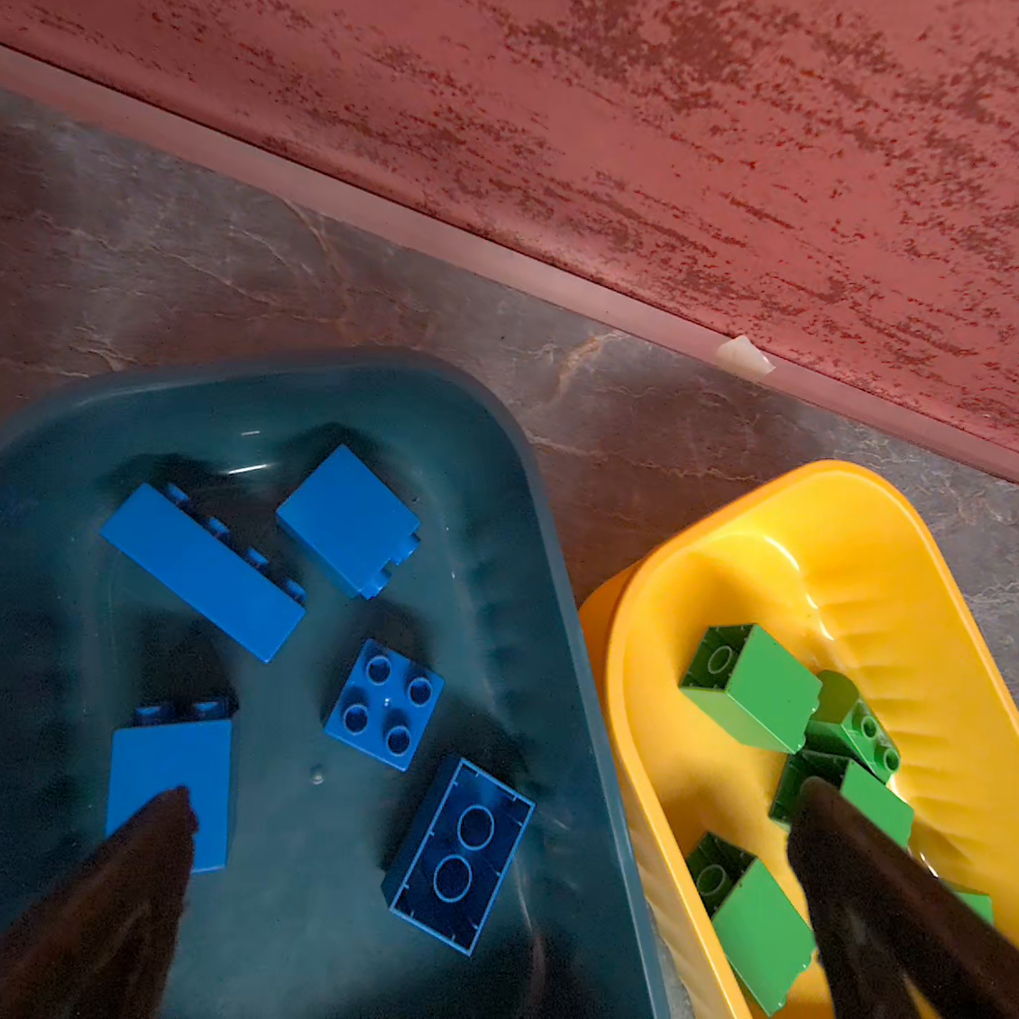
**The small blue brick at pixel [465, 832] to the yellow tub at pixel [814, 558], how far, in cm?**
19.6 centimeters.

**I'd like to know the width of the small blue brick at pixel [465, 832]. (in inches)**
1.4 inches.

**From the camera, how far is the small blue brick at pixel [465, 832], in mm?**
210 millimeters.

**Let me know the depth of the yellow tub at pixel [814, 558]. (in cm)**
28.9 centimeters.

